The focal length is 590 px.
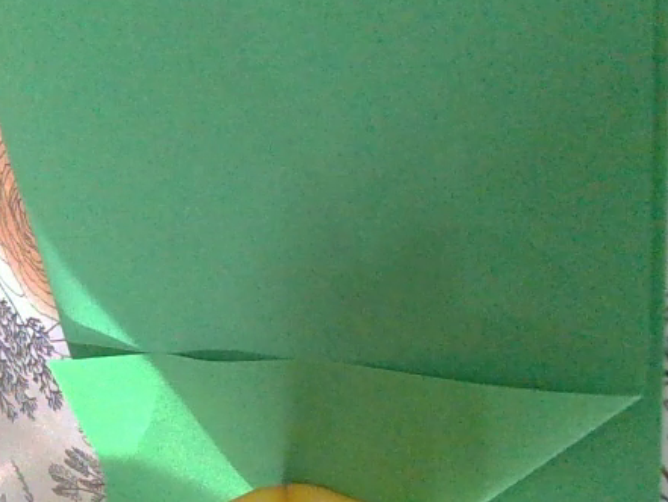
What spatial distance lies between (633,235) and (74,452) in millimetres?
123

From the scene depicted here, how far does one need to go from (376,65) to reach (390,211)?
1.5 cm

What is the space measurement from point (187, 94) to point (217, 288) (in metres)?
0.03

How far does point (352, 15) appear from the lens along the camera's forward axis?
6.3cm

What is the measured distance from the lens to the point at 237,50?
73mm

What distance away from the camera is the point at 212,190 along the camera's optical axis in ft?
0.27

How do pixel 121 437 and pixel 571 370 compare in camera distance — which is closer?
pixel 571 370

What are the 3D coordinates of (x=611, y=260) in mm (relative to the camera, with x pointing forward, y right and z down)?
(56, 25, 1)

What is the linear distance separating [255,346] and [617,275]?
4.9 cm

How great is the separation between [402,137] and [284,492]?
5.3 centimetres

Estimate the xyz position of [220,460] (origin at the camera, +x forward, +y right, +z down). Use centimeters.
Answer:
(9.6, -1.9, 3.5)

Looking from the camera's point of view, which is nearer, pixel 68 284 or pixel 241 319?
pixel 241 319

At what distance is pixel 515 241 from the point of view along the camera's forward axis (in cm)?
6.1

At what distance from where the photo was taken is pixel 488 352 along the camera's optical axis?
6.5cm

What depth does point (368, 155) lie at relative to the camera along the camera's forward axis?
0.220 feet

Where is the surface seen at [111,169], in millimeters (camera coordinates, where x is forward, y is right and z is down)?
(91, -35, -13)

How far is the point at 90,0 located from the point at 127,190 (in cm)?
2.7

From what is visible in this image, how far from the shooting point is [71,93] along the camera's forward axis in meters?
0.09

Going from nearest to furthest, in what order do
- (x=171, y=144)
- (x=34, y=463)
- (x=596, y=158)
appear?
1. (x=596, y=158)
2. (x=171, y=144)
3. (x=34, y=463)

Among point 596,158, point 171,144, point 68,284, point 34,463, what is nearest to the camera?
point 596,158

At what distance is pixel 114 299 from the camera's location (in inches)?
3.96

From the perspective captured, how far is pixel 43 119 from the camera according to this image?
3.83 inches

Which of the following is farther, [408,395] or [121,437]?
[121,437]
